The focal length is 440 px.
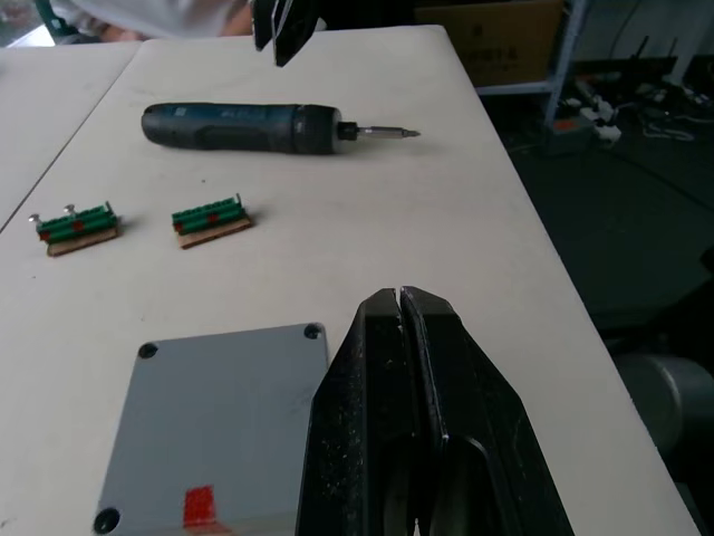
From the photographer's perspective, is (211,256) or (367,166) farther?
(367,166)

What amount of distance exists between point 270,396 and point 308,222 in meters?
0.169

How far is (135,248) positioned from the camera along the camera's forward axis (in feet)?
0.992

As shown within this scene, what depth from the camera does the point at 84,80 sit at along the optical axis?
492mm

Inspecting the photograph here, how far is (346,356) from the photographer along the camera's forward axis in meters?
0.072

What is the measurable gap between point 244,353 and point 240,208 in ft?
0.515

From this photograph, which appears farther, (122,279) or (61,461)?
(122,279)

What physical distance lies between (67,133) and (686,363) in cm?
57.6

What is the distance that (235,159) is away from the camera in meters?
0.369

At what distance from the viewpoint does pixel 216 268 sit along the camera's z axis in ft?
0.937

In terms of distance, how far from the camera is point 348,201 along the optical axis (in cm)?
32.5

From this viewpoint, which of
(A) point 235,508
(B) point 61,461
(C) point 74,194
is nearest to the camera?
(A) point 235,508

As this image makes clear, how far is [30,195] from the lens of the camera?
34.9cm

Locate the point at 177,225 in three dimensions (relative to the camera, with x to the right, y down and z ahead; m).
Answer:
(-0.121, -0.028, 0.295)

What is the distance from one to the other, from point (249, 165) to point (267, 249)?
10.2cm

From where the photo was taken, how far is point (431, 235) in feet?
0.978

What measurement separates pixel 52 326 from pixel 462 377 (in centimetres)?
27.8

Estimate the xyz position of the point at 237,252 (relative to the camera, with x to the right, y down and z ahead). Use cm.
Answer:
(-8.1, -1.0, 29.5)

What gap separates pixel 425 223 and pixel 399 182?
0.049m

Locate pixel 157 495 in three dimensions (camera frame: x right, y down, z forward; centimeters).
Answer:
(-6.6, 7.5, 14.3)

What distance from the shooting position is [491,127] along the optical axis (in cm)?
38.7

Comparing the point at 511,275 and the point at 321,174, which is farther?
the point at 321,174

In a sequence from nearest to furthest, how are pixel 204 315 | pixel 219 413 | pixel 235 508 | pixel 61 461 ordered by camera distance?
pixel 235 508 → pixel 219 413 → pixel 61 461 → pixel 204 315
